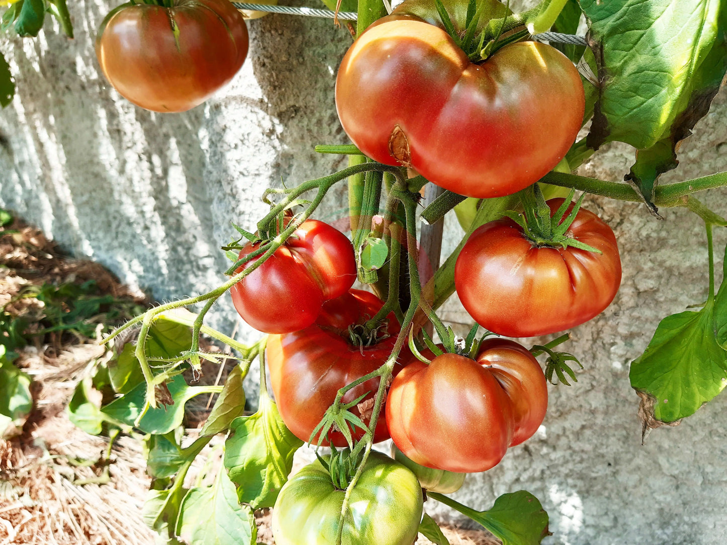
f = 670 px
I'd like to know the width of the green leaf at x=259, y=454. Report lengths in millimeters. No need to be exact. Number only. 41
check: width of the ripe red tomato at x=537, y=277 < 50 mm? nope
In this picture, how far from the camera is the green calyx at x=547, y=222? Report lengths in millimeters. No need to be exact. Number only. 299
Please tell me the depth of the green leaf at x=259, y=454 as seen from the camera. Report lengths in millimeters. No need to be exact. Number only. 411
